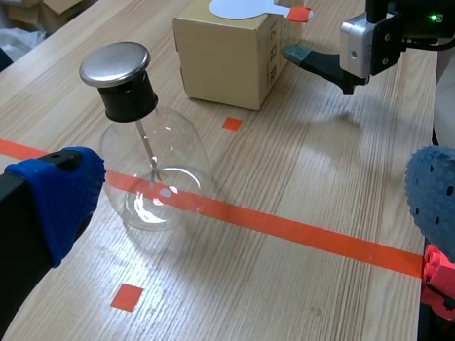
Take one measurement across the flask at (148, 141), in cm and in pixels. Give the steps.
Physical span ≈ 15.8 cm
Opposite edges: (127, 42), (167, 228)
Apparent span = √((167 − 127)² + (228 − 42)²) = 190 px
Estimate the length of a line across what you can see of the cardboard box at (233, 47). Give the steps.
Physical span ≈ 13.5 cm
Opposite edges: (192, 1), (271, 88)
Apparent span = √((271 − 192)² + (88 − 1)²) = 118 px
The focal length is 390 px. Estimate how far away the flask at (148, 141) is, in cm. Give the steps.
Depth = focal length × physical span ÷ apparent span = 390 × 15.8 ÷ 190 = 32.4 cm
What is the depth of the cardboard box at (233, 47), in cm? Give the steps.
Depth = focal length × physical span ÷ apparent span = 390 × 13.5 ÷ 118 = 44.6 cm
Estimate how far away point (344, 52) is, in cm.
29.9
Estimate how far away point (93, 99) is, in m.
0.50
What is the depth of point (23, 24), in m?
2.15
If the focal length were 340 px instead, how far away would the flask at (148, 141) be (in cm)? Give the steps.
Depth = focal length × physical span ÷ apparent span = 340 × 15.8 ÷ 190 = 28.3 cm
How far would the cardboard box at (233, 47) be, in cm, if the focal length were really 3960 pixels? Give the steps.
Depth = focal length × physical span ÷ apparent span = 3960 × 13.5 ÷ 118 = 453.1 cm
